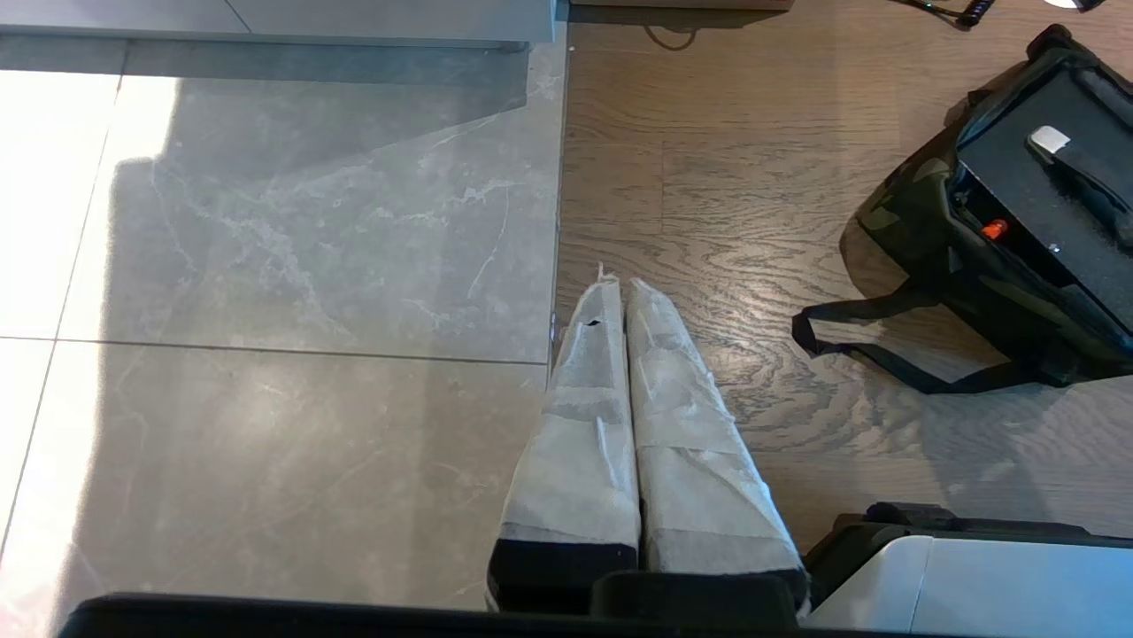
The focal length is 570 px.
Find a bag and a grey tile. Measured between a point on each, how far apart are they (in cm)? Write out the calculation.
Bag: pixel (1036, 284), depth ≈ 53.7 cm
Grey tile: pixel (324, 209), depth ≈ 71.2 cm
Difference across the image ≈ 76.0 cm
Depth difference = 71.2 − 53.7 = 17.5 cm
Total distance = √(difference across the image² + depth difference²) = √(76.0² + 17.5²) = 78.0 cm
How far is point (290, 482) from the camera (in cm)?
64.4
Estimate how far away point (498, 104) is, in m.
0.745
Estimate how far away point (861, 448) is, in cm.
65.3
